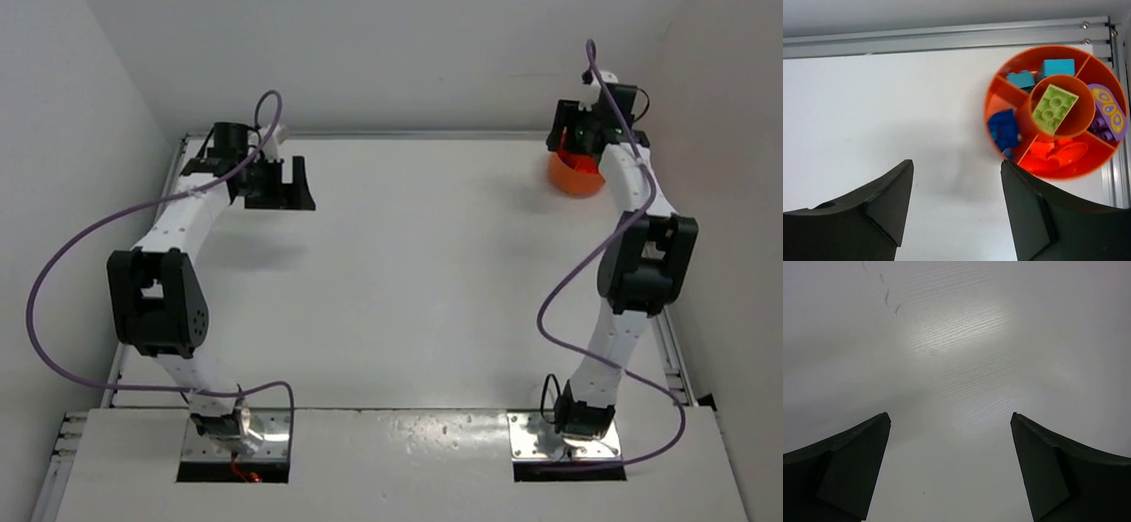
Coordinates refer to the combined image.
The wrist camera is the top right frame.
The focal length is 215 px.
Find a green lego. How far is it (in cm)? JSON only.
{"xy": [1055, 109], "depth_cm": 23.2}
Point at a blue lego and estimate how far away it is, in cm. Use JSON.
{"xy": [1003, 129], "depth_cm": 26.8}
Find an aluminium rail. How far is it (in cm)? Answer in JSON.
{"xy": [946, 41], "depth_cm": 35.3}
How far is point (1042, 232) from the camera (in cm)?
7.7
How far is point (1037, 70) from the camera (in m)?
0.278
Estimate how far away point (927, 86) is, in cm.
34.1
